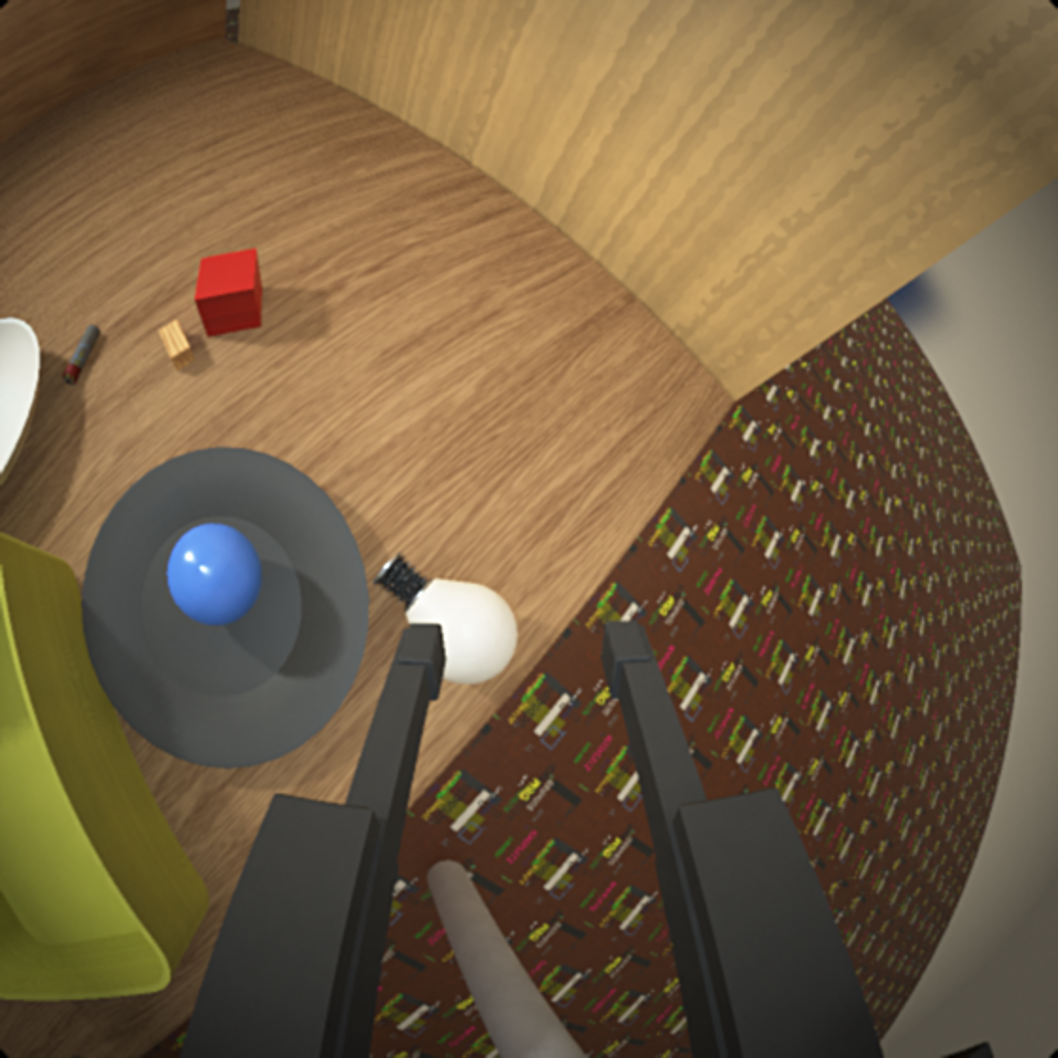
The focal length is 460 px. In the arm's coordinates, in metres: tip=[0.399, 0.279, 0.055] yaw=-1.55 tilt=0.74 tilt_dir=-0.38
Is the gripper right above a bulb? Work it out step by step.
Bulb: at (461, 614)
Where the gripper would land if lowered vertically: (446, 646)
Gap right in the image ≈ 0.007 m
Gap up in the image ≈ 0.017 m
Image right, in the arm's axes = (cos(yaw), sin(yaw)) = (cos(-1.55), sin(-1.55)) = (0.021, -1.000)
Image up, in the arm's axes = (-sin(yaw), cos(yaw)) = (1.000, 0.021)
Move = gap right × image right + gap up × image up = 0.007 × (0.021, -1.000) + 0.017 × (1.000, 0.021) = (0.017, -0.007) m
Goal = tip + move = (0.399, 0.279) + (0.017, -0.007) = (0.416, 0.272) m
Distance to move = √(0.017² + (-0.007)²) = 0.018 m
Lined up (within 0.02 m)? 0.018 < 0.02, so yes
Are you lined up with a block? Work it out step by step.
Block: at (229, 291)
Where the gripper would land if lowered vertically: (446, 646)
Gap right in the image ≈ -0.167 m
Gap up in the image ≈ 0.222 m
Image right, in the arm's axes = (cos(yaw), sin(yaw)) = (cos(-1.55), sin(-1.55)) = (0.021, -1.000)
Image up, in the arm's axes = (-sin(yaw), cos(yaw)) = (1.000, 0.021)
Move = gap right × image right + gap up × image up = -0.167 × (0.021, -1.000) + 0.222 × (1.000, 0.021) = (0.218, 0.172) m
Goal = tip + move = (0.399, 0.279) + (0.218, 0.172) = (0.617, 0.451) m
Distance to move = √(0.218² + 0.172²) = 0.278 m
Lined up (within 0.02 m)? 0.278 ≥ 0.02, so no
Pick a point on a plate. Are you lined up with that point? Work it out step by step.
Plate: at (244, 664)
Where the gripper would land if lowered vertically: (446, 646)
Gap right in the image ≈ -0.118 m
Gap up in the image ≈ -0.018 m
Image right, in the arm's axes = (cos(yaw), sin(yaw)) = (cos(-1.55), sin(-1.55)) = (0.021, -1.000)
Image up, in the arm's axes = (-sin(yaw), cos(yaw)) = (1.000, 0.021)
Move = gap right × image right + gap up × image up = -0.118 × (0.021, -1.000) + (-0.018) × (1.000, 0.021) = (-0.020, 0.118) m
Goal = tip + move = (0.399, 0.279) + (-0.020, 0.118) = (0.379, 0.397) m
Distance to move = √((-0.020)² + 0.118²) = 0.120 m
Lined up (within 0.02 m)? 0.120 ≥ 0.02, so no
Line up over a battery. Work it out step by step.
Battery: at (82, 354)
Where the gripper would land if lowered vertically: (446, 646)
Gap right in the image ≈ -0.304 m
Gap up in the image ≈ 0.189 m
Image right, in the arm's axes = (cos(yaw), sin(yaw)) = (cos(-1.55), sin(-1.55)) = (0.021, -1.000)
Image up, in the arm's axes = (-sin(yaw), cos(yaw)) = (1.000, 0.021)
Move = gap right × image right + gap up × image up = -0.304 × (0.021, -1.000) + 0.189 × (1.000, 0.021) = (0.183, 0.308) m
Goal = tip + move = (0.399, 0.279) + (0.183, 0.308) = (0.582, 0.587) m
Distance to move = √(0.183² + 0.308²) = 0.358 m
Lined up before the move (within 0.02 m)? 0.358 ≥ 0.02, so no
